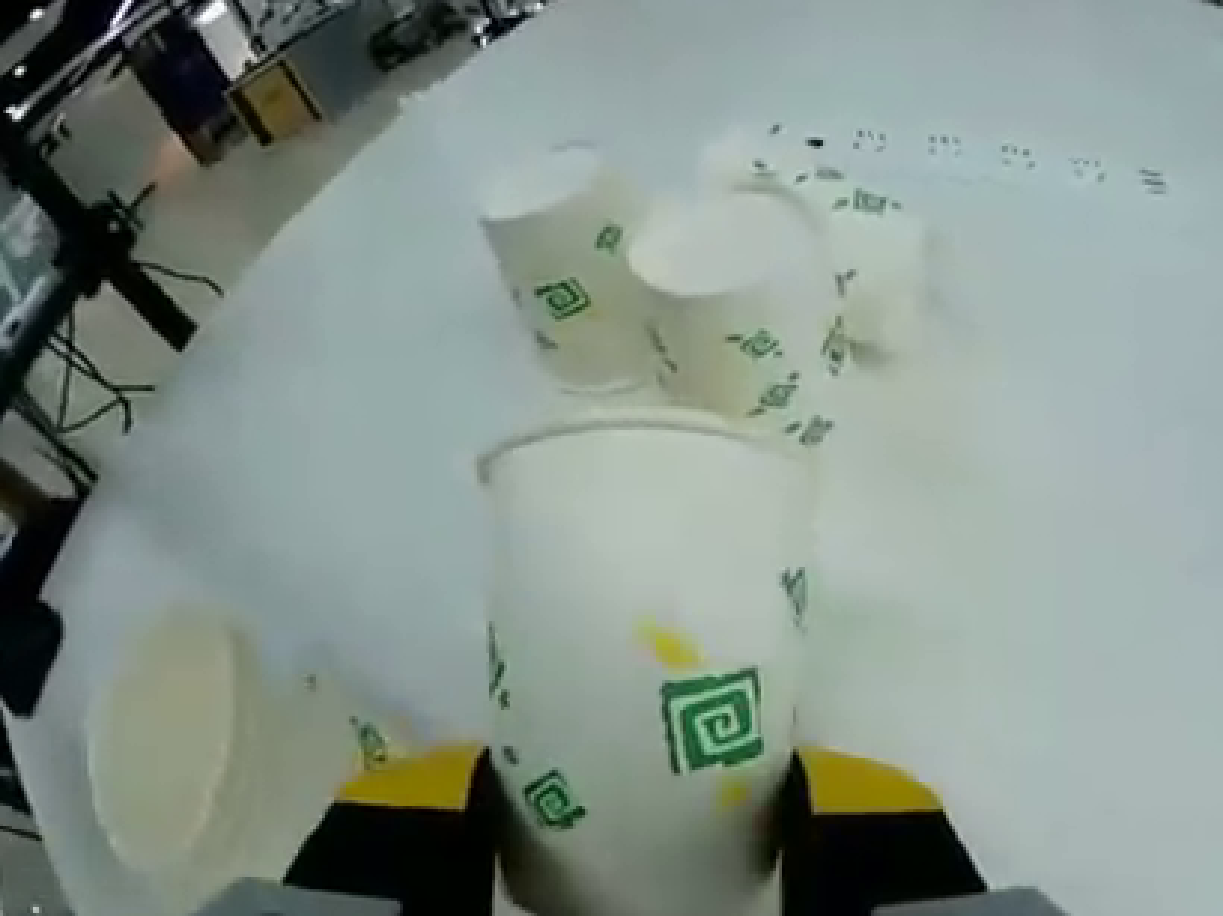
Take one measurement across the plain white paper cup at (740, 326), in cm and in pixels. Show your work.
Actual span ≈ 5.2 cm
Edge pixels: (657, 347), (840, 302)
Span in pixels = √((840 − 657)² + (347 − 302)²) = 188 px
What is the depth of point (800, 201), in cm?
16.7
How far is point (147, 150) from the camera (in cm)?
376.3
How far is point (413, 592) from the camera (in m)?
0.225
